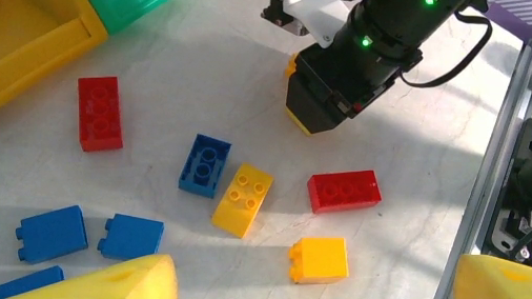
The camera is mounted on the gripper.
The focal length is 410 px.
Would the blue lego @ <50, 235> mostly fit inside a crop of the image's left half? Yes.
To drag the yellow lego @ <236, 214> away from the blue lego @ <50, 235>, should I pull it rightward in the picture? Yes.
